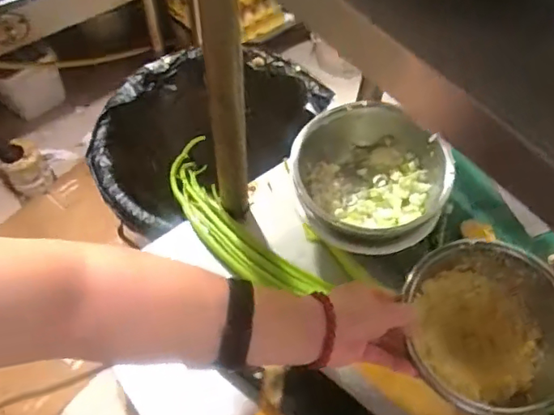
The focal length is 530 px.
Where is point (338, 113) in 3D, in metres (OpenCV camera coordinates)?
(0.082, -0.125, 0.706)

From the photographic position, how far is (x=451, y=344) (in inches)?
22.31

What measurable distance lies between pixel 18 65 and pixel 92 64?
24.5 cm

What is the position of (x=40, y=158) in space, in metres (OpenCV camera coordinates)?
(-0.742, -0.153, 1.687)

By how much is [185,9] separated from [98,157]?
0.862 metres

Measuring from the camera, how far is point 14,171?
168.3 centimetres

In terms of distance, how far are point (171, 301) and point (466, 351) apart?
0.337m

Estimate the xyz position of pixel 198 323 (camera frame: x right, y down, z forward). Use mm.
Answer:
(-62, 92, 421)

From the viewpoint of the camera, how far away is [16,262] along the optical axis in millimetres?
337

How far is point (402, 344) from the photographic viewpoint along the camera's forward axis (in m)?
0.509

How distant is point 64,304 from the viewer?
1.167 feet

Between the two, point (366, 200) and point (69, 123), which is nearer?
point (366, 200)

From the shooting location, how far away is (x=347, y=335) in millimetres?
486

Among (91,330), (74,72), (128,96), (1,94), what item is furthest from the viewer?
(74,72)

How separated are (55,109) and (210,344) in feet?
5.668

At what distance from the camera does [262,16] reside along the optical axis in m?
1.793

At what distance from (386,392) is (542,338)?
0.177 m

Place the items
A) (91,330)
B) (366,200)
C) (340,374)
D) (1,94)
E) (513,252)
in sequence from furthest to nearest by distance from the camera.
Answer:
(1,94), (366,200), (340,374), (513,252), (91,330)

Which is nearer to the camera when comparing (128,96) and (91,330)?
(91,330)

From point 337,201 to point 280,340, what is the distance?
0.293m

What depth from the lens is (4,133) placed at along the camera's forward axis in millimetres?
1639

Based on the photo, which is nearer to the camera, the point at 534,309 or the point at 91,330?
the point at 91,330

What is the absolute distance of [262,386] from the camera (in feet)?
1.966
